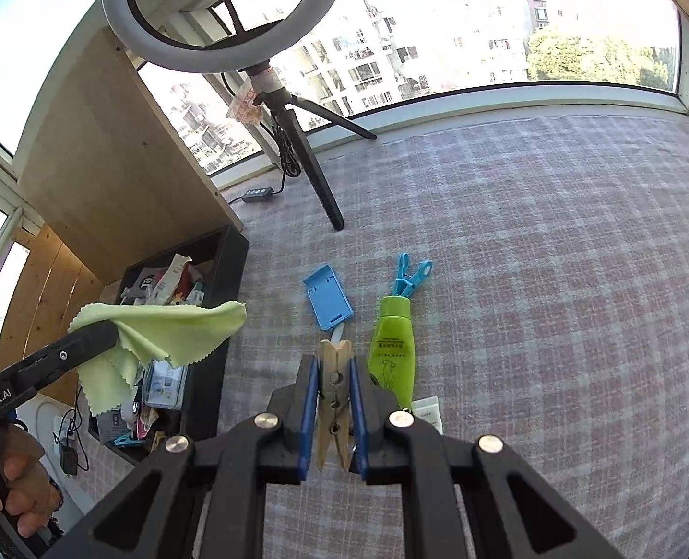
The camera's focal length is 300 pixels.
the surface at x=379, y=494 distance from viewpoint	20.4 cm
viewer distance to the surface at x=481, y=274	26.5 cm
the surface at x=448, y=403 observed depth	22.3 cm
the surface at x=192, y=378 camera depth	28.2 cm
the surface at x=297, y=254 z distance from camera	37.1 cm
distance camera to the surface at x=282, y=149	34.9 cm
